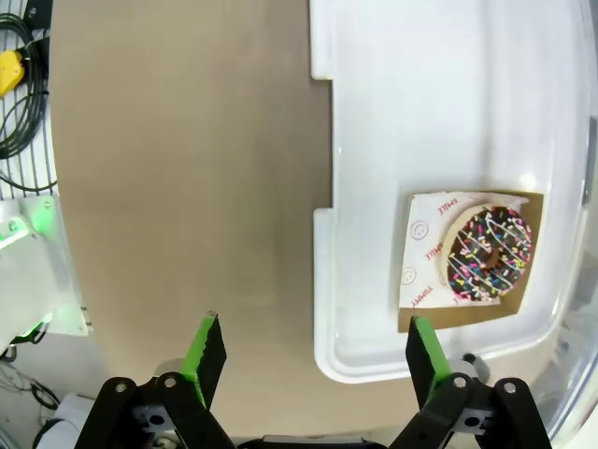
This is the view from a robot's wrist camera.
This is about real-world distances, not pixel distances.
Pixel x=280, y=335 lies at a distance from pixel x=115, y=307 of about 17.2cm.
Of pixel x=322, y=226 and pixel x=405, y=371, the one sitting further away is pixel x=405, y=371.
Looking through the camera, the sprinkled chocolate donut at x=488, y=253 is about 26.6cm away.
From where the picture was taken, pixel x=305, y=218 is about 28.8cm away.
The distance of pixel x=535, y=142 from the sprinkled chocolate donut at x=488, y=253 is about 13.0cm.
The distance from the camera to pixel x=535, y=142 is 27.5cm.
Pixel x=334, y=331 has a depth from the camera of 31.6cm.
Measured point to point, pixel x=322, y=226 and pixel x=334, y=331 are 11.2cm apart.
